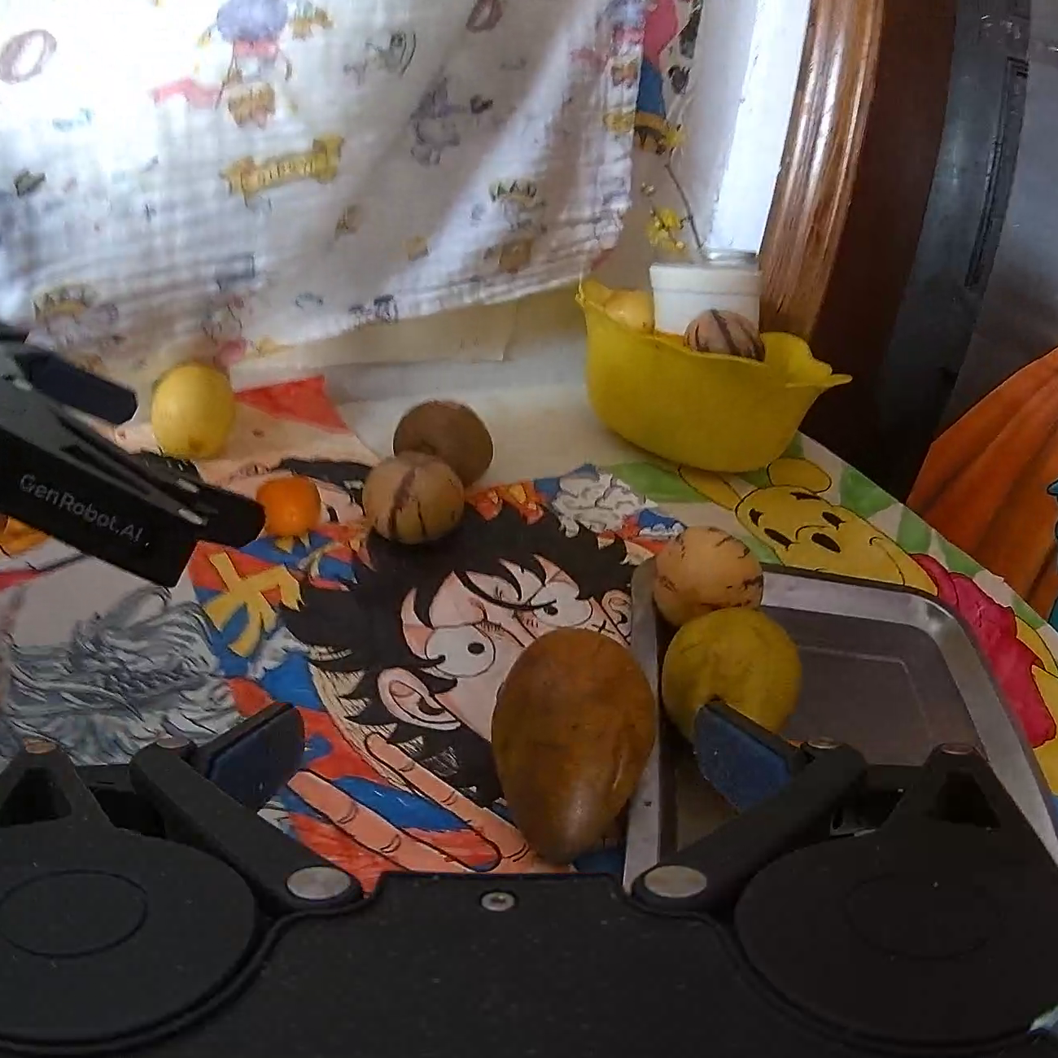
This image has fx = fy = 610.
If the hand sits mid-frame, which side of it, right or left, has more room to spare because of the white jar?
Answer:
Left
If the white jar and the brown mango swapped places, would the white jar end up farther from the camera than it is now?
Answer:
No
